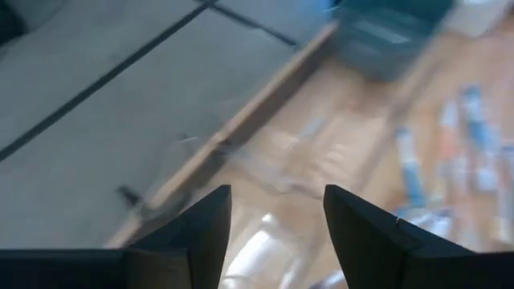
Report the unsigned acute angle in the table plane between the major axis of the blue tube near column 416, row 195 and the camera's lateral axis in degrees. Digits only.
84

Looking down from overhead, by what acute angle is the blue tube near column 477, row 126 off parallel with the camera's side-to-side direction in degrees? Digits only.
75

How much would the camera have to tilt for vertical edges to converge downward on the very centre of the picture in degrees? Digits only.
30

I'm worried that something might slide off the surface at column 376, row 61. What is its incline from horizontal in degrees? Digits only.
78

